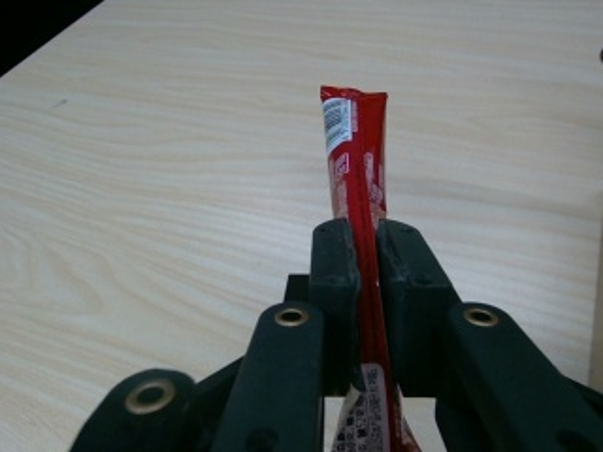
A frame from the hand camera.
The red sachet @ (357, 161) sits 11.1cm from the camera.
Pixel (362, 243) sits 9.6cm from the camera.
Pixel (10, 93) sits 41.0cm from the camera.
